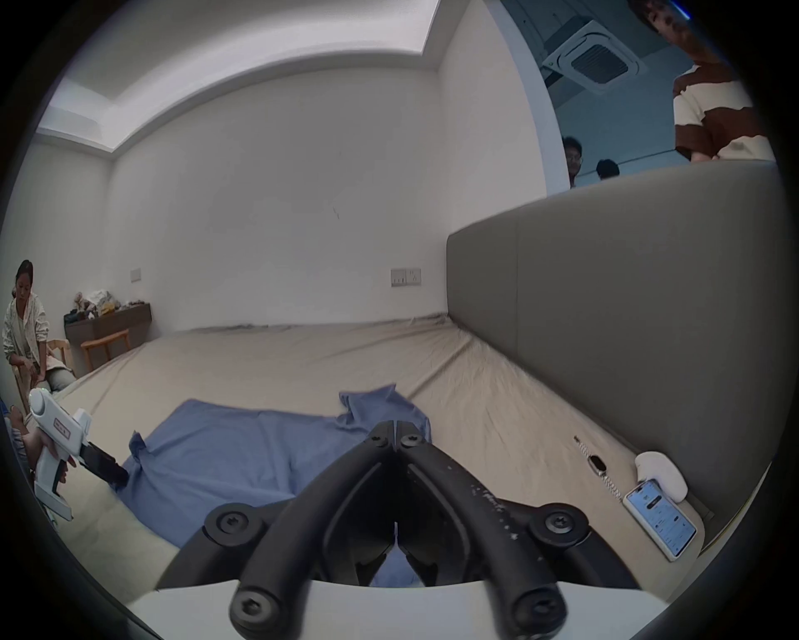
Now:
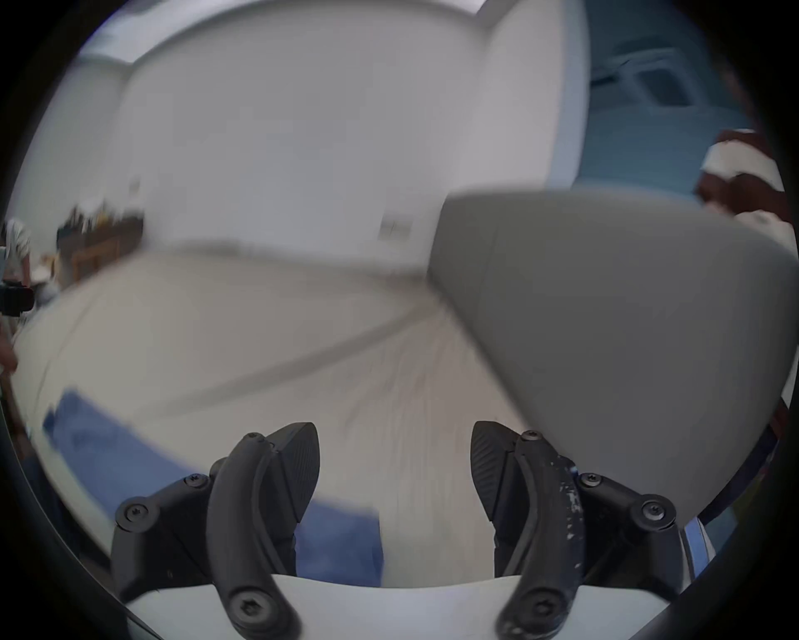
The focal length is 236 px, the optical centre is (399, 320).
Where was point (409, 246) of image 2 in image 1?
[424, 295]
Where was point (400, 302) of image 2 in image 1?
[432, 352]
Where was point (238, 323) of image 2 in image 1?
[268, 405]
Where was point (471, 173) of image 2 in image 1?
[466, 207]
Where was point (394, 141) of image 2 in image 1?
[384, 194]
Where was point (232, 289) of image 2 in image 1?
[254, 371]
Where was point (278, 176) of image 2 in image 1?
[279, 250]
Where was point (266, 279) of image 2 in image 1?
[288, 355]
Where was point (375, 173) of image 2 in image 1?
[374, 230]
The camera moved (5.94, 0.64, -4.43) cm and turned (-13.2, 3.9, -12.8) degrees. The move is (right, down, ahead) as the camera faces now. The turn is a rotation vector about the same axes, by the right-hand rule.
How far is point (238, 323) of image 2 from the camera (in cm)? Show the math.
In image 1: (268, 405)
Lens distortion: too large to triangulate
Depth by eye ~ 59.7 cm
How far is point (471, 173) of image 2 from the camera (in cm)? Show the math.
In image 1: (466, 207)
Lens distortion: too large to triangulate
Depth by eye ~ 101.8 cm
